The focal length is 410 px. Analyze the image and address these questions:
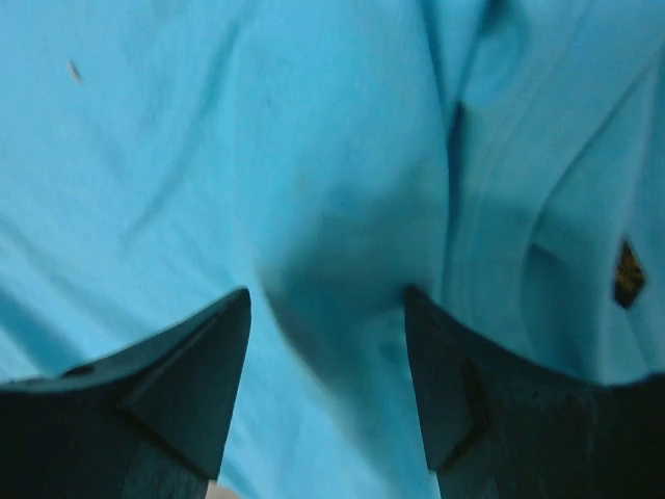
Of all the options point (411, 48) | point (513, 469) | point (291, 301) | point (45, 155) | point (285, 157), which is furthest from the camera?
point (45, 155)

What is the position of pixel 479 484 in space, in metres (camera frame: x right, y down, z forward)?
(0.025, 0.043, 0.074)

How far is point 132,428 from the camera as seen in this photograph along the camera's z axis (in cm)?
6.6

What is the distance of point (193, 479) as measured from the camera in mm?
93

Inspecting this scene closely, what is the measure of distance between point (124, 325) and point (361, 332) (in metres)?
0.135

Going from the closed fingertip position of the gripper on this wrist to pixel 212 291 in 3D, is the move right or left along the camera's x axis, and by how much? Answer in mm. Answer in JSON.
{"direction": "left", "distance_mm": 51}

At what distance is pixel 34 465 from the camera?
50mm

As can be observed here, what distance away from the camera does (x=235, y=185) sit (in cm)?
14.8

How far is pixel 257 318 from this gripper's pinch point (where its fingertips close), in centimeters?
3.9

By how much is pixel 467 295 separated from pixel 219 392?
83 mm

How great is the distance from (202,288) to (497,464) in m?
0.146

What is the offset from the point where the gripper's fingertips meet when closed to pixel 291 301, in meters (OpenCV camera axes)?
(-0.013, 0.002, 0.005)

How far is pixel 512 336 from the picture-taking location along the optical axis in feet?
0.462

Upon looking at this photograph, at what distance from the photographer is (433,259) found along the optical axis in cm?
13.3

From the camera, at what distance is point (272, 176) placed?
13.7cm

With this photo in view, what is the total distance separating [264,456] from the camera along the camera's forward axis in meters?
0.212

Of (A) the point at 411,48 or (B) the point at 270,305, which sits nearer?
(A) the point at 411,48

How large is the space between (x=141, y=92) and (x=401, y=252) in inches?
4.34

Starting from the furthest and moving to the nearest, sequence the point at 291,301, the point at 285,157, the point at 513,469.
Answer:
the point at 291,301 → the point at 285,157 → the point at 513,469

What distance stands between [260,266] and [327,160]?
0.051 m

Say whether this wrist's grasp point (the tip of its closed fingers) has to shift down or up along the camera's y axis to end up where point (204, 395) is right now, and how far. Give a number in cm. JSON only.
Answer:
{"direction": "down", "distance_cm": 1.8}

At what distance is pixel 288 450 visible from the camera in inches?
8.00

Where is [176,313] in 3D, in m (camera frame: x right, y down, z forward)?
(-0.079, 0.031, 0.194)

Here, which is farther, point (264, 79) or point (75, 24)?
point (75, 24)

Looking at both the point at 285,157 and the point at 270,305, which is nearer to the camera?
the point at 285,157

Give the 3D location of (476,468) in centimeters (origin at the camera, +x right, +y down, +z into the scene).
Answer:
(2.4, 3.8, 7.0)

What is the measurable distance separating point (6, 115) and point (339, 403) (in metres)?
0.188
